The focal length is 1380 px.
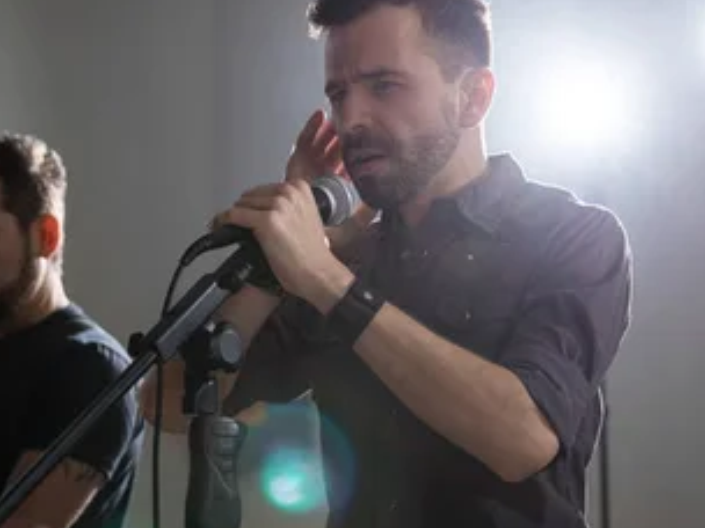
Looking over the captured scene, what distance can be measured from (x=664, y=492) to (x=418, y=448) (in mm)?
2320

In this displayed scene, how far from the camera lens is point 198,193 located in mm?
3799

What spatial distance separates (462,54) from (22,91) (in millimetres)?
2062

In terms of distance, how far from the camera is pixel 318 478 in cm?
382

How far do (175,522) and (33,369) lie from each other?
1.37m

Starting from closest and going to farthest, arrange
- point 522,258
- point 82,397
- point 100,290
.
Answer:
point 522,258
point 82,397
point 100,290

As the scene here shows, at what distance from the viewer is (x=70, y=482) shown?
7.06 ft

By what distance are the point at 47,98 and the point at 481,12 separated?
2.07m

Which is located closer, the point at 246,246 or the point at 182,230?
the point at 246,246

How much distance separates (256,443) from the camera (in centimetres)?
368

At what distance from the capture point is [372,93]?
1574 mm

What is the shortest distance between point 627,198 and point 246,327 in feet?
8.02

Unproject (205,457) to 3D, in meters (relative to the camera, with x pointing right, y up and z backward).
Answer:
(-0.13, -0.17, -1.22)

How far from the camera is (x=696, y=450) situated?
3.66 meters

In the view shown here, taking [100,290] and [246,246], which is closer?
[246,246]

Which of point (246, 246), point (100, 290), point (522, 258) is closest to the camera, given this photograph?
point (246, 246)

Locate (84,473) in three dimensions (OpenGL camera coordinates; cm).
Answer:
(-41, -33, -215)

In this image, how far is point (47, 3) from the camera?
11.6 ft

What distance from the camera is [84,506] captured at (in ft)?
7.09

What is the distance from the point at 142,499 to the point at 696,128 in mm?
1785

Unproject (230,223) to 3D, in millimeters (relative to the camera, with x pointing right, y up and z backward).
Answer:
(-114, 38, -1302)

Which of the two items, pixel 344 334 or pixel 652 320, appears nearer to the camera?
pixel 344 334

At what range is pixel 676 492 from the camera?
144 inches
